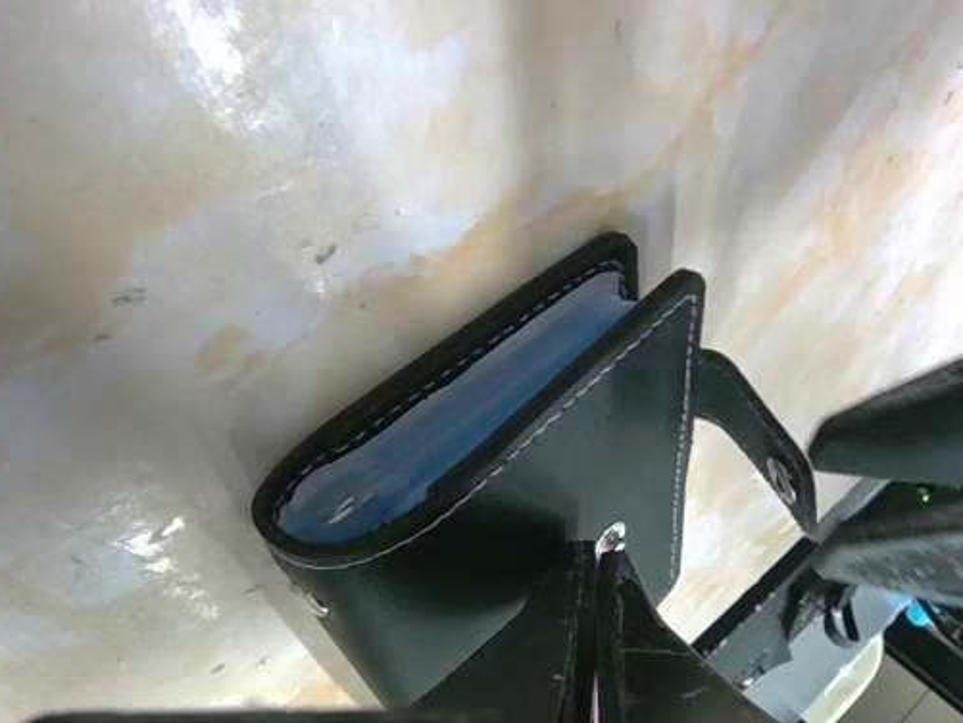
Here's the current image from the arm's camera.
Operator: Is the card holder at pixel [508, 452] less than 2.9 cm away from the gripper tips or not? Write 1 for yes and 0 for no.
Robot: 0
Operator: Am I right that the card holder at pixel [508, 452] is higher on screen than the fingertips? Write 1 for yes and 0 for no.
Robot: 1
